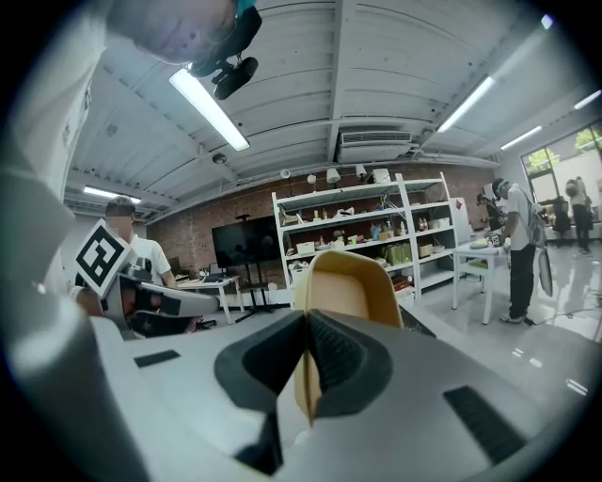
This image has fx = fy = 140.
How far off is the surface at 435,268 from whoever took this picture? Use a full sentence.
Looking through the camera, the surface at 435,268 is about 2.29 m away.
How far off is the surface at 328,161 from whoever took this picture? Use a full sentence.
Looking through the camera, the surface at 328,161 is about 2.60 m away.
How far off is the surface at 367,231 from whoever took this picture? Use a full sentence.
Looking through the camera, the surface at 367,231 is about 2.50 m away.
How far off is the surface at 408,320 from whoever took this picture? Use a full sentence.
Looking through the camera, the surface at 408,320 is about 0.62 m away.
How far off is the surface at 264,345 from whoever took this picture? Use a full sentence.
Looking through the camera, the surface at 264,345 is about 0.07 m away.
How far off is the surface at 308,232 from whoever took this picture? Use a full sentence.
Looking through the camera, the surface at 308,232 is about 2.58 m away.
